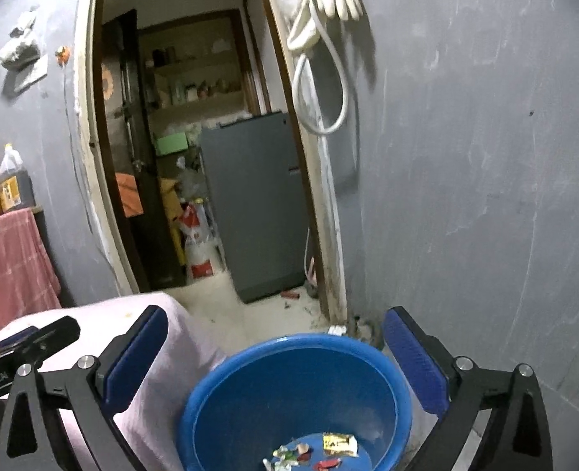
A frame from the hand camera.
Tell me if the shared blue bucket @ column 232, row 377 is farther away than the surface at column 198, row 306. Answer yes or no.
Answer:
No.
